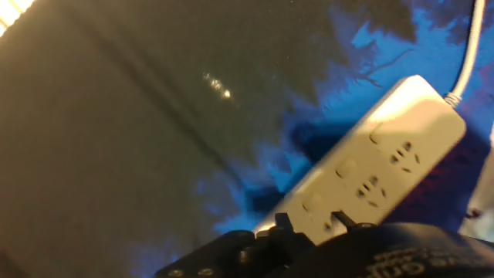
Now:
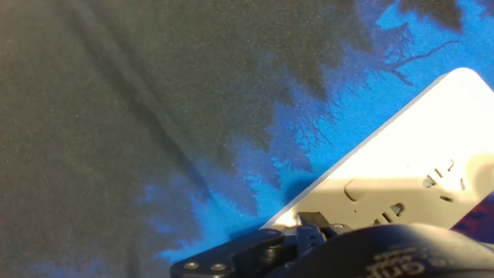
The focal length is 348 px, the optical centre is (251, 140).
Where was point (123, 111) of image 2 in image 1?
[173, 130]
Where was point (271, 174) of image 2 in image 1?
[284, 163]
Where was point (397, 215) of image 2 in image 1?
[373, 185]
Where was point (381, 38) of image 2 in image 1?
[356, 54]
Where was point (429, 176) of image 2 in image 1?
[393, 155]
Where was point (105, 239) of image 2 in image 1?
[173, 221]
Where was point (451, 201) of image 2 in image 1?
[410, 171]
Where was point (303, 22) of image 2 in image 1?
[297, 48]
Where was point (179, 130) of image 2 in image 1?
[215, 140]
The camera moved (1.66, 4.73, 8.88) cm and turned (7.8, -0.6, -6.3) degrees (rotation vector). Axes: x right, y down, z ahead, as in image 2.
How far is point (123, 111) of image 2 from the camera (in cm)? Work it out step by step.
Same point in image 1: (173, 130)
Lens distortion: small
Without the rotation = (173, 130) rotated by (-7.8, 0.6, 6.3) degrees = (175, 169)
Shift in y = 169 - 111 = 58 px
Pixels from centre = 169 - 140 = 29 px
Depth = (focal length * move down - pixels from centre * move ahead) / shift = (348 * 4.73 - 29 * 8.88) / 58 = (1646.04 - 257.52) / 58 = 1388.52 / 58 = 23.9 cm
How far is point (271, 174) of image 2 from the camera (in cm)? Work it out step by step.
Same point in image 1: (284, 163)
Lens distortion: small
Without the rotation = (284, 163) rotated by (-7.8, 0.6, 6.3) degrees = (283, 215)
Shift in y = 215 - 174 = 41 px
Pixels from centre = 215 - 140 = 75 px
Depth = (focal length * move down - pixels from centre * move ahead) / shift = (348 * 4.73 - 75 * 8.88) / 41 = (1646.04 - 666) / 41 = 980.04 / 41 = 23.9 cm
